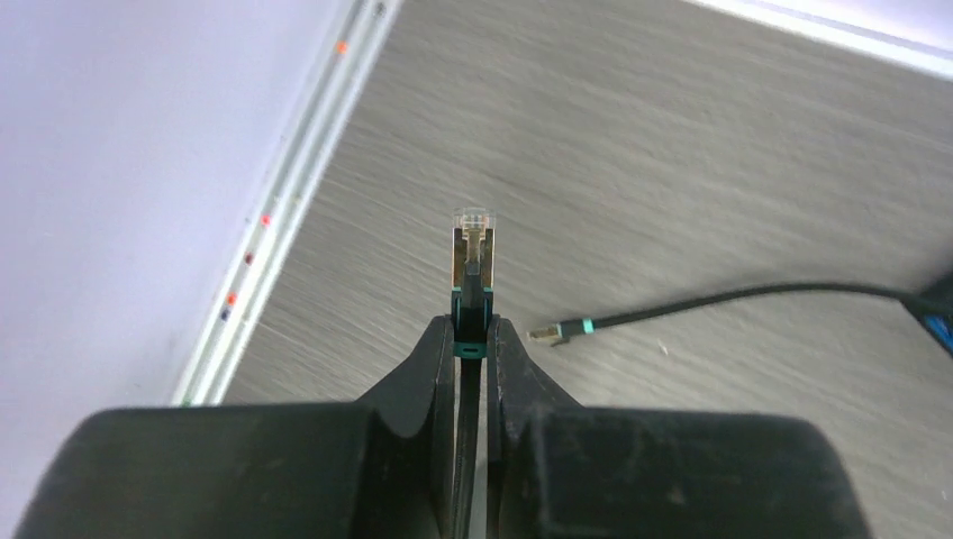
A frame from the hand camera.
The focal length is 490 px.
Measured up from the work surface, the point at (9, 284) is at 12 cm.
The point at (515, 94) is 0 cm above the work surface.
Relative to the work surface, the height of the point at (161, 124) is 7 cm.
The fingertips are 19 cm off the work surface.
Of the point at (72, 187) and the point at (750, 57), the point at (72, 187) is higher.
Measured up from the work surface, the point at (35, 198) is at 13 cm.
